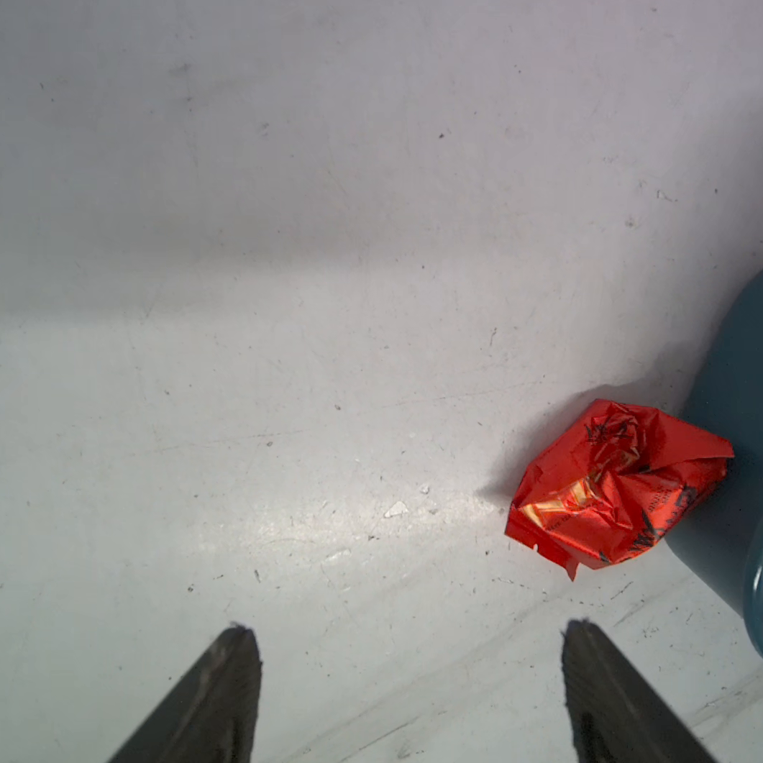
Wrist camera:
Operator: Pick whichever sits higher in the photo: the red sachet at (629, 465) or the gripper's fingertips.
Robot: The red sachet at (629, 465)
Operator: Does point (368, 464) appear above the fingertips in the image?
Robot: Yes
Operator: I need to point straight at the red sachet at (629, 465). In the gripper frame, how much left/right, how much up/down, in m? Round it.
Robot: Right: 0.09 meters, down: 0.03 meters
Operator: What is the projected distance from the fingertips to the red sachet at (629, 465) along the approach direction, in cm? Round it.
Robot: 9 centimeters
